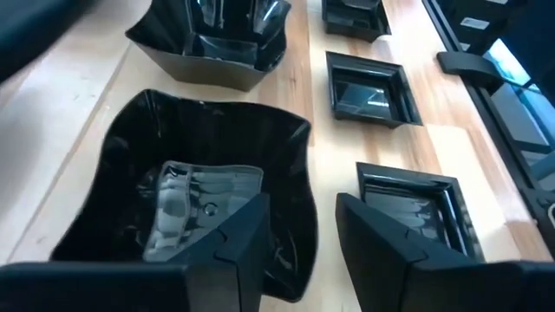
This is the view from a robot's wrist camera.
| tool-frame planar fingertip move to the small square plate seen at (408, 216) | Right by 6.1 cm, down by 2.8 cm. |
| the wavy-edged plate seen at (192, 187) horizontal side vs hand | Left. |
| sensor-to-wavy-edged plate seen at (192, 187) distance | 13.5 cm. |
